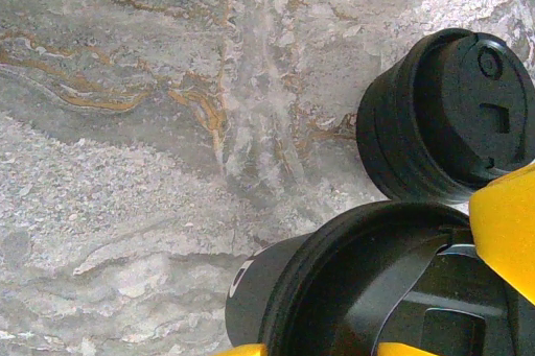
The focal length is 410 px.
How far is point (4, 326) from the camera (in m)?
0.163
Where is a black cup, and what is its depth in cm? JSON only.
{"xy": [448, 121], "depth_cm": 18.6}
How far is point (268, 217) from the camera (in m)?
0.212
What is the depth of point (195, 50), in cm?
20.1
